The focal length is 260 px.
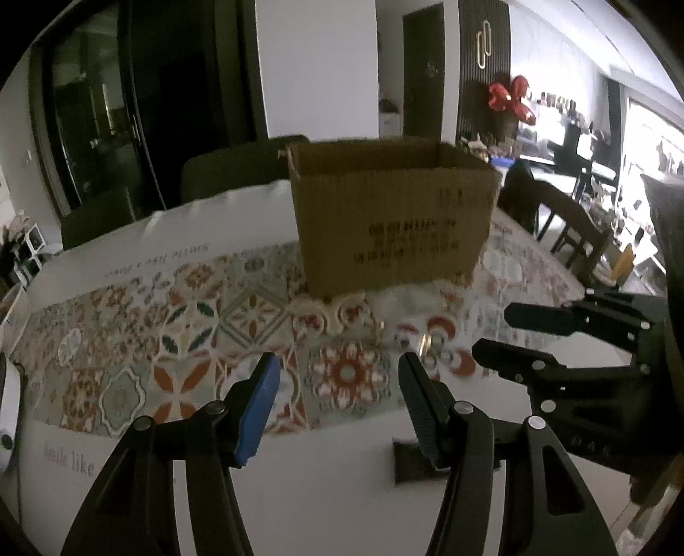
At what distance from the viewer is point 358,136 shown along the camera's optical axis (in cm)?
124.7

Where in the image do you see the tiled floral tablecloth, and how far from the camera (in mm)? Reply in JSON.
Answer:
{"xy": [171, 325], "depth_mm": 289}

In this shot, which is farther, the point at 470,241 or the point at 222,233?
the point at 222,233

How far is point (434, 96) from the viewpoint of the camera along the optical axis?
2.104 metres

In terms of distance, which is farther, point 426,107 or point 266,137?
point 426,107

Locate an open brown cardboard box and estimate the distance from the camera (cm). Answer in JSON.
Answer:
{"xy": [393, 223], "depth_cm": 25.2}

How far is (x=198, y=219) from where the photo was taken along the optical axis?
504mm

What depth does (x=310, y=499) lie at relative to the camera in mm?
156

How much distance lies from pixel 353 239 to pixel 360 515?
24.8 cm

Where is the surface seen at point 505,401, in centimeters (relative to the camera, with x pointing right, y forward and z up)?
(16.1, 20.1, -10.7)

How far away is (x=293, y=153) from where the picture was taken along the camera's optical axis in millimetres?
309

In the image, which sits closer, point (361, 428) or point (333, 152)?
point (361, 428)

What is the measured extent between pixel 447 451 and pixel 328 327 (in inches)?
8.80

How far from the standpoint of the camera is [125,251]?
1.460 ft

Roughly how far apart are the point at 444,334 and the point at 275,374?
213 millimetres

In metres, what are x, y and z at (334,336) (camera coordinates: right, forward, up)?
(-0.005, 0.272, -0.048)

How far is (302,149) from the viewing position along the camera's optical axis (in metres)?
0.307

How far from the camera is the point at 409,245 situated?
0.909 feet

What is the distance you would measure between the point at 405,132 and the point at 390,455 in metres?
3.613
